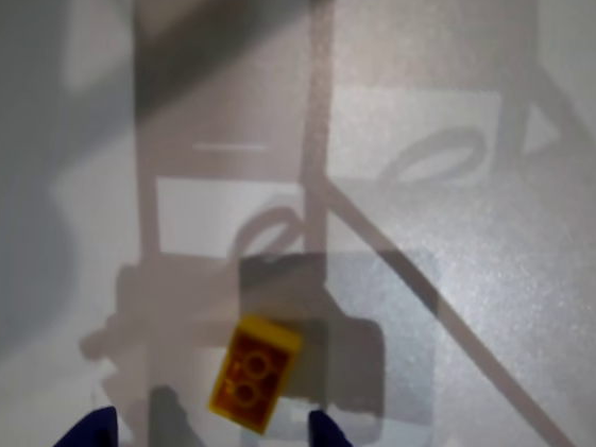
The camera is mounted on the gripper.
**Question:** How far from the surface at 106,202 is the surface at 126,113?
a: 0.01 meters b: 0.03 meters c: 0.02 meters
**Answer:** b

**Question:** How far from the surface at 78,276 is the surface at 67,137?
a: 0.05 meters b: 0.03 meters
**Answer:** a

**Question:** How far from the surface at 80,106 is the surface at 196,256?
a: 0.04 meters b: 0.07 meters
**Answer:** b

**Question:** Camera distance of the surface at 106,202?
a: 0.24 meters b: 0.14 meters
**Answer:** b

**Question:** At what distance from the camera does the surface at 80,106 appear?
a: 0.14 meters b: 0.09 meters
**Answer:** a

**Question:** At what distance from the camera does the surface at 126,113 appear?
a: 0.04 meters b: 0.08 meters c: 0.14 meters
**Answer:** c

